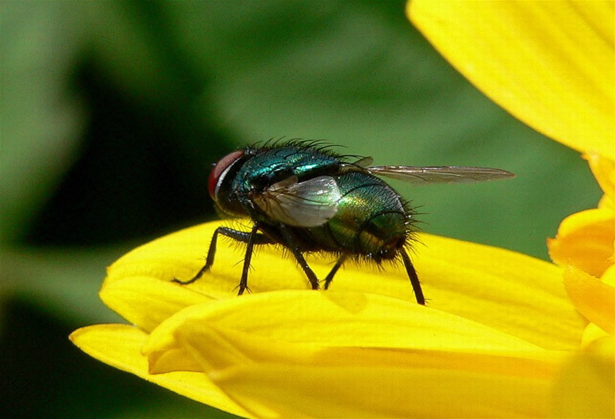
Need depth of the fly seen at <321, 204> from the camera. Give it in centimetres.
6.5

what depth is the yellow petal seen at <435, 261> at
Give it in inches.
2.5

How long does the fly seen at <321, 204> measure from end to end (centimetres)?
1.3

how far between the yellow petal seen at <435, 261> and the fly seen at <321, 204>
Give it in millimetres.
5

